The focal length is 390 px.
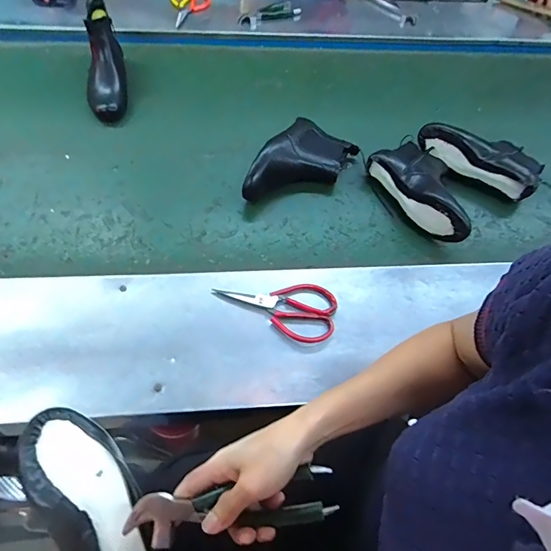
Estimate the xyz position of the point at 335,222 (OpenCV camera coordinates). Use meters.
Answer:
(0.121, -0.106, 0.789)

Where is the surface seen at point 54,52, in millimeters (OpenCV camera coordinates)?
(-591, -596, 1045)

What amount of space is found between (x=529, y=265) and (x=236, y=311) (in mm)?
450

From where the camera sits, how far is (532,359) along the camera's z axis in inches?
8.77

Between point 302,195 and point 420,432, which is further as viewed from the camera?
point 302,195

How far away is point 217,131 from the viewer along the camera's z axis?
2.950 feet

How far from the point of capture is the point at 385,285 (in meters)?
0.666

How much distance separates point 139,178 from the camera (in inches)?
32.19

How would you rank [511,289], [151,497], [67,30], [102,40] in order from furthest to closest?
[67,30], [102,40], [151,497], [511,289]

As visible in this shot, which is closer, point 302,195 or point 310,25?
point 302,195

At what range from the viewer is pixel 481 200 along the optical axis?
82.3cm

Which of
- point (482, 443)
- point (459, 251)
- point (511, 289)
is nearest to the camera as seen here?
point (482, 443)

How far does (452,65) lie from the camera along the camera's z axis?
1122 mm

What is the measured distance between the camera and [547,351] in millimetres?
214

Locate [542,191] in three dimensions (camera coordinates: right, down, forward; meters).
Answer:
(0.587, -0.184, 0.860)

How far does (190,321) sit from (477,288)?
494mm

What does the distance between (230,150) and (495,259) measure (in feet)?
1.935

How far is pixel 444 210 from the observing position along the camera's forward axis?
2.337 ft

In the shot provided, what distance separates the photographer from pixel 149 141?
2.865 feet

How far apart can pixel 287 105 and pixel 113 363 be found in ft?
2.504

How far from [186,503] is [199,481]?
2.2 centimetres

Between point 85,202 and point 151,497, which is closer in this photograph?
point 151,497

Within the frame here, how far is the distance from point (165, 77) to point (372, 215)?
2.028ft
